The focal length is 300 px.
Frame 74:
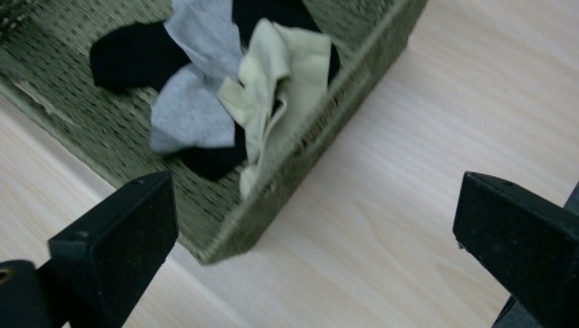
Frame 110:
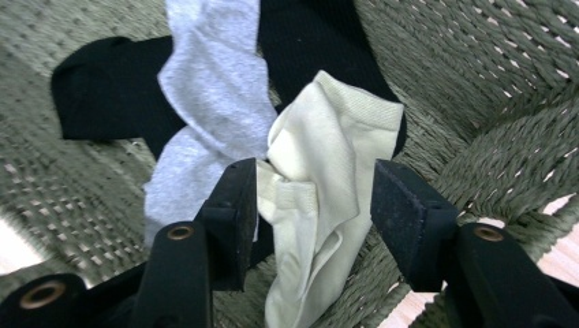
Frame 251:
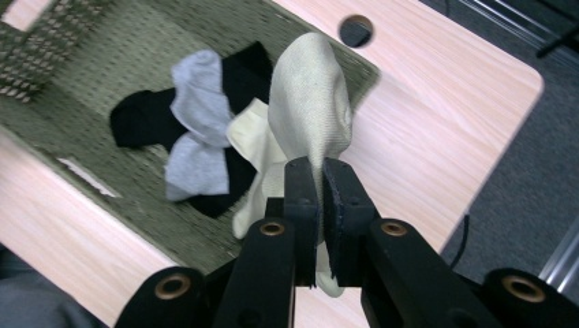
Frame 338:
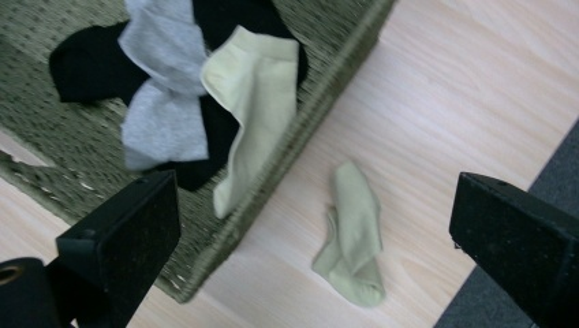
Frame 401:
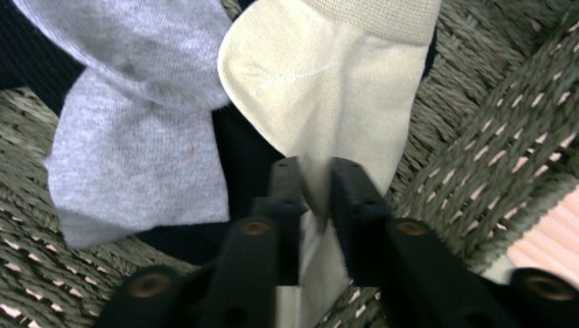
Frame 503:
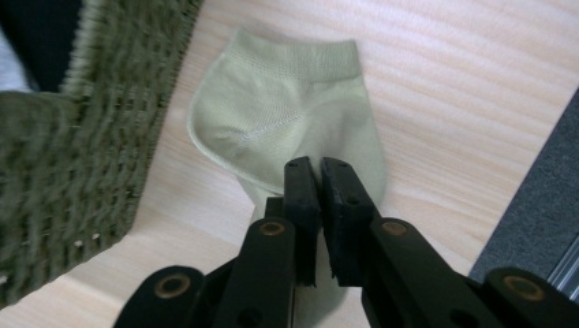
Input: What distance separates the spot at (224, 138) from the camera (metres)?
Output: 0.169 m
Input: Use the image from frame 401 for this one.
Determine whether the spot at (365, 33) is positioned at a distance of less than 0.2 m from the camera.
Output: Yes
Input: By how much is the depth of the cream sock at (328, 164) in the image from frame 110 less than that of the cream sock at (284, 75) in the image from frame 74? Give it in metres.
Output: 0.067 m
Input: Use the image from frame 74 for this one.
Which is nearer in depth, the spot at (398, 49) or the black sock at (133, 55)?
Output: The spot at (398, 49)
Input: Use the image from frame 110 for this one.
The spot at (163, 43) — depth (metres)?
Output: 0.210 m
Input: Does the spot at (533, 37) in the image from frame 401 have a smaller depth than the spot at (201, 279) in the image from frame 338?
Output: Yes
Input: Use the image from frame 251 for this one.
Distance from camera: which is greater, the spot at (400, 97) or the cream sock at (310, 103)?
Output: The spot at (400, 97)
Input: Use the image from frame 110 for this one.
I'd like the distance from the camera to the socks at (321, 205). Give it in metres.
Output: 0.170 m
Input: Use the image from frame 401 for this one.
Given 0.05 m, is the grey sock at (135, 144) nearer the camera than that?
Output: No
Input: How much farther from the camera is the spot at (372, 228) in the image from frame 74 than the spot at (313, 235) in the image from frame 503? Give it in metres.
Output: 0.184 m
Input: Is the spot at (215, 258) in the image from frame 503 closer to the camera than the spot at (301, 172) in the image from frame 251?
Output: No
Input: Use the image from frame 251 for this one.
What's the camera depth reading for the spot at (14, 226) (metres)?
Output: 0.406 m
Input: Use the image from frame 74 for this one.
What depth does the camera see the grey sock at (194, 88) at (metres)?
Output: 0.273 m
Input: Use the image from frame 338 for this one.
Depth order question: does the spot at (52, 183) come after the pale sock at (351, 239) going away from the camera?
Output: No
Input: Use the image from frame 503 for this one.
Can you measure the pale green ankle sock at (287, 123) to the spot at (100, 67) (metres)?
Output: 0.089 m
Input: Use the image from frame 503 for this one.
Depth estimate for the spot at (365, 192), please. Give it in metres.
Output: 0.085 m
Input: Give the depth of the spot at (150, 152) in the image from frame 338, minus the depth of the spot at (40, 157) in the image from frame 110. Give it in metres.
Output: 0.043 m
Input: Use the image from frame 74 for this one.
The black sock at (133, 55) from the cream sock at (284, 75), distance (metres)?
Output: 0.176 m
